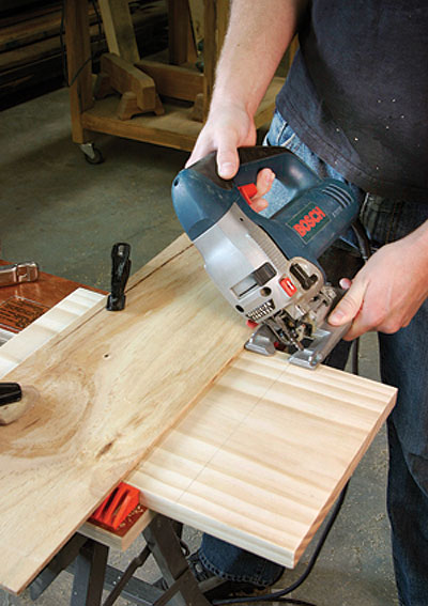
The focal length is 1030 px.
**What is the longest measurement of the jigsaw located at [271, 247]?**
0.29 m.

